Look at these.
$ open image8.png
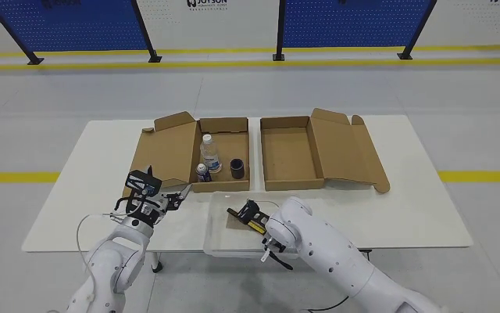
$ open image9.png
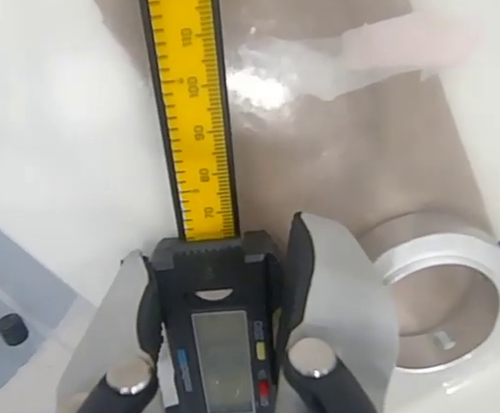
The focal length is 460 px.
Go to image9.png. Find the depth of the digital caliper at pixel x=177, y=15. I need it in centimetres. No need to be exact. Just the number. 9
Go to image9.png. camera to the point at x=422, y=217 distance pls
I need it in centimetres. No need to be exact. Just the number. 12
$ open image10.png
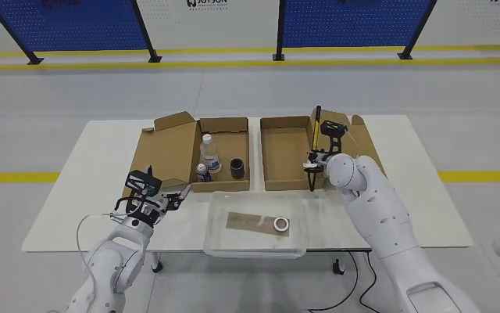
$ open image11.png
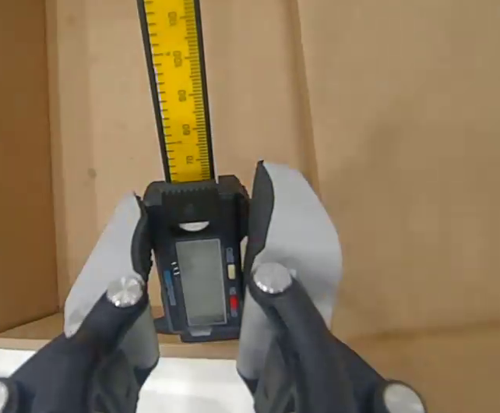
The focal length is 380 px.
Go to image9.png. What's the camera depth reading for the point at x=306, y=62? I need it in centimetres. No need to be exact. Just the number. 11
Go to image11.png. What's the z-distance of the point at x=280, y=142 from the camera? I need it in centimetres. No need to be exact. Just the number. 25
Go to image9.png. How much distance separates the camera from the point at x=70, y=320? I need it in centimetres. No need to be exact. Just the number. 13
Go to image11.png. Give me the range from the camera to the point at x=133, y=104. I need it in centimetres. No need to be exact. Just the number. 27
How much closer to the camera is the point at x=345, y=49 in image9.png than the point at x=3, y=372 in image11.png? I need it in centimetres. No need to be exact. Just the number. 18
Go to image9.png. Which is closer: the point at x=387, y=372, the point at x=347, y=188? point at x=387, y=372
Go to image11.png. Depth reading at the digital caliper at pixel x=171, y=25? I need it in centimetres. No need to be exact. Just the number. 9
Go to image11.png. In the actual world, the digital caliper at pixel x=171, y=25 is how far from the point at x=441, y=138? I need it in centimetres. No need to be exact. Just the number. 14
